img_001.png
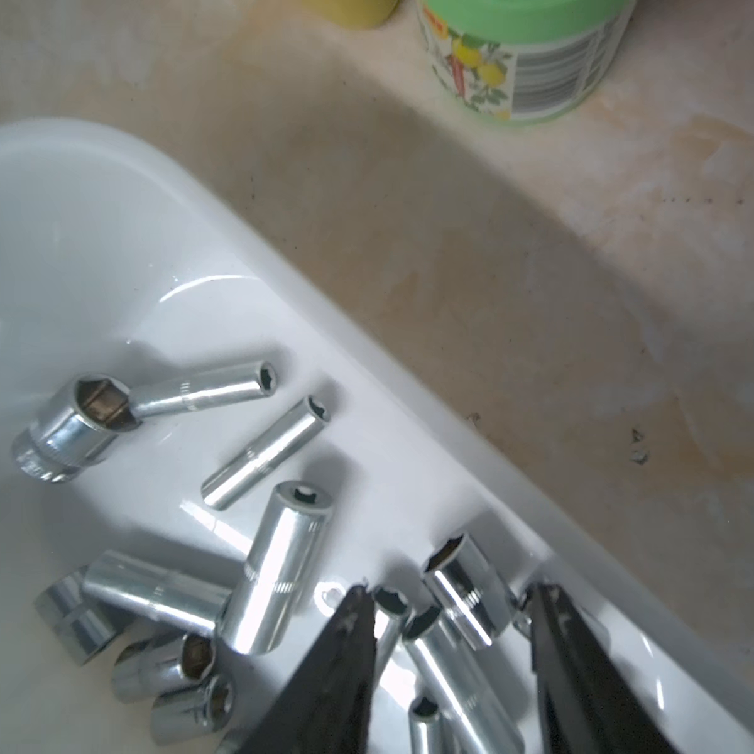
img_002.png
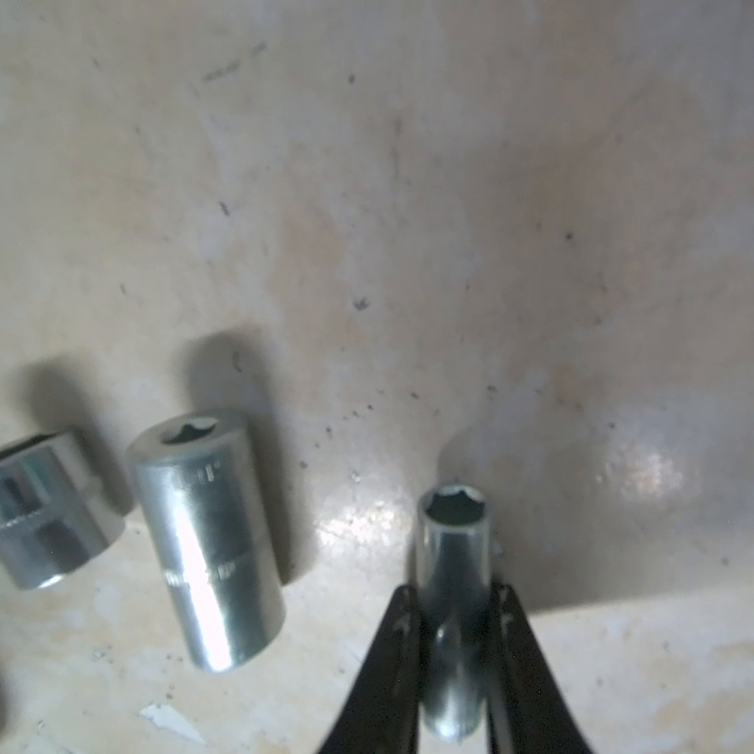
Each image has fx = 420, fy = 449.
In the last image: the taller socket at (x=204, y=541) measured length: 1.9 in.
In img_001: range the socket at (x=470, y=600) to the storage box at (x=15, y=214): 5.8 in.
